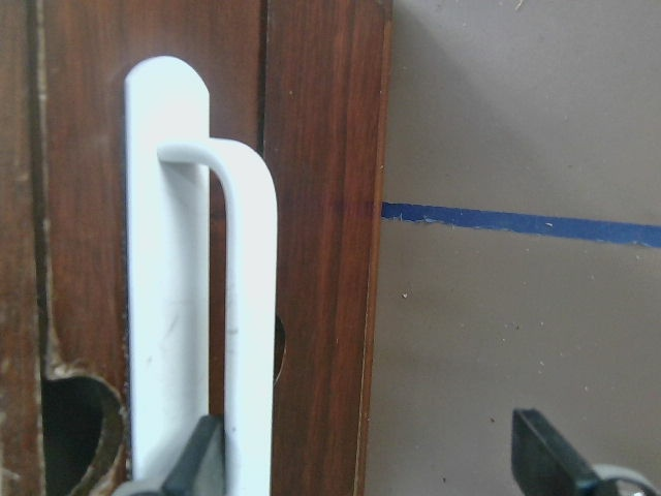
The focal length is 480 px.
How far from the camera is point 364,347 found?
27.9 centimetres

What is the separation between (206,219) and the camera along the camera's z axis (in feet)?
0.486

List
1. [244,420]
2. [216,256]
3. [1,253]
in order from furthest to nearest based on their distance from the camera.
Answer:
1. [216,256]
2. [244,420]
3. [1,253]

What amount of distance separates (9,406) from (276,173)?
0.113 meters

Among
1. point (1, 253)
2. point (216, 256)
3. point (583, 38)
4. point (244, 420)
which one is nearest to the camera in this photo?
point (1, 253)

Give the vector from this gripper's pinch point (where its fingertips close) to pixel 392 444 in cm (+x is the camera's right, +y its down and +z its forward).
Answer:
(2.5, 6.1, 13.1)

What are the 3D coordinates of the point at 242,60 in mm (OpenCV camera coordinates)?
(-30, -64, 161)

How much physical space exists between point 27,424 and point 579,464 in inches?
5.11

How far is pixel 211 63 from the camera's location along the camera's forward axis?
0.149 meters

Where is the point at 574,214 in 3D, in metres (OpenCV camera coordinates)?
(0.117, -0.017, 0.230)

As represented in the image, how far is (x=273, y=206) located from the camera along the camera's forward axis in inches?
5.05

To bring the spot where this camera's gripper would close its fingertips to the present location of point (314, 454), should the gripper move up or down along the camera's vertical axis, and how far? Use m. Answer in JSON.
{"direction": "down", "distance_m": 0.045}

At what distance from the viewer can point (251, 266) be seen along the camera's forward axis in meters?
0.123

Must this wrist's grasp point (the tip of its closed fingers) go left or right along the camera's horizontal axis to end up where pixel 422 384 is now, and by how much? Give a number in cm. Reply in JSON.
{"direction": "right", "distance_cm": 4.1}

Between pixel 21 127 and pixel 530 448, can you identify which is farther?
pixel 530 448

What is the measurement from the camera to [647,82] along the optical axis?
0.690 feet

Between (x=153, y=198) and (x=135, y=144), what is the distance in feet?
0.049

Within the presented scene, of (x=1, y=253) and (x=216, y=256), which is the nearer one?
(x=1, y=253)

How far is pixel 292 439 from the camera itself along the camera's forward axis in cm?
22.2

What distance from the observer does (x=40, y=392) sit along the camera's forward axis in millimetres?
114

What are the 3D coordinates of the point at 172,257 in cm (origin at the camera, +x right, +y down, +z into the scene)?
(-4.6, 0.2, 13.8)

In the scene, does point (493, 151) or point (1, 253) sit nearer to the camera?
point (1, 253)

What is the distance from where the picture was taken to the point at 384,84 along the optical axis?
0.262 metres

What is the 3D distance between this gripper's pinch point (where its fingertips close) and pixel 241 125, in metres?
0.110

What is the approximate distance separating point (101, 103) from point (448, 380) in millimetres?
223

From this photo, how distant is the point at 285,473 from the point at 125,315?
0.417 ft

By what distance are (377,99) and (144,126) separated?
0.157 m
